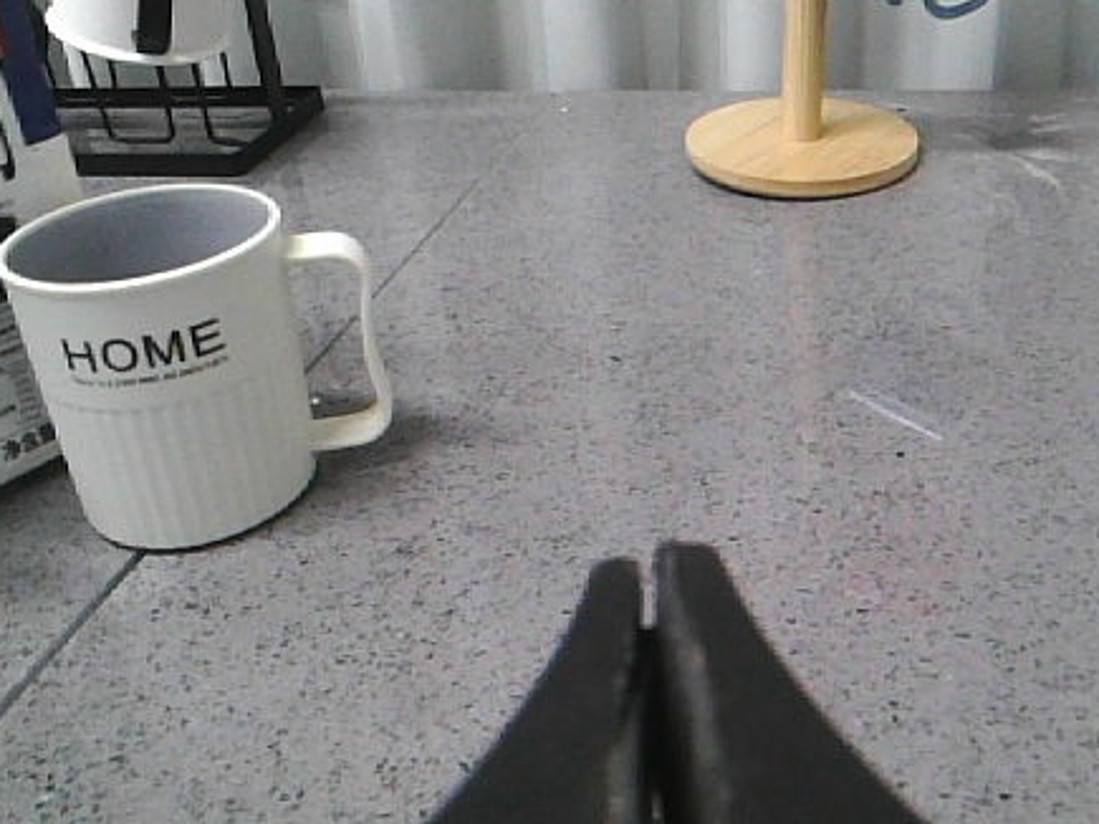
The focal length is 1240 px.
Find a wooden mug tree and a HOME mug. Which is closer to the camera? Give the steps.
Wooden mug tree: pixel (794, 147), depth ≈ 66.7 cm
HOME mug: pixel (150, 294), depth ≈ 35.2 cm
Comparison: 35.2 < 66.7
Closer: HOME mug
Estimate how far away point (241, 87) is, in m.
0.809
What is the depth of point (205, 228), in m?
0.418
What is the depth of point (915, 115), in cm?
74.7
